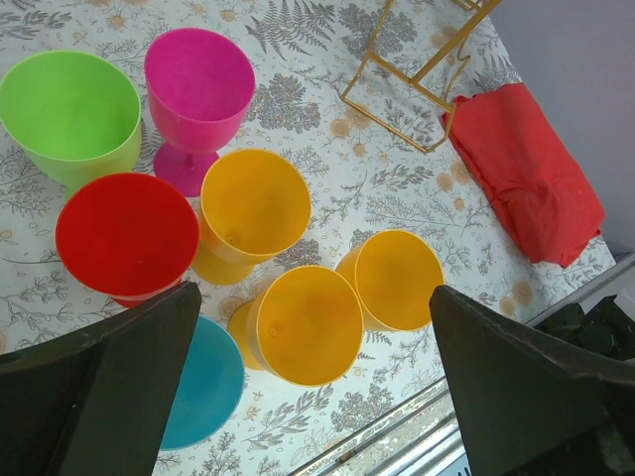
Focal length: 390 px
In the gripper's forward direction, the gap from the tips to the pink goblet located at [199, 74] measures ten inches.
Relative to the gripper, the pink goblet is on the left.
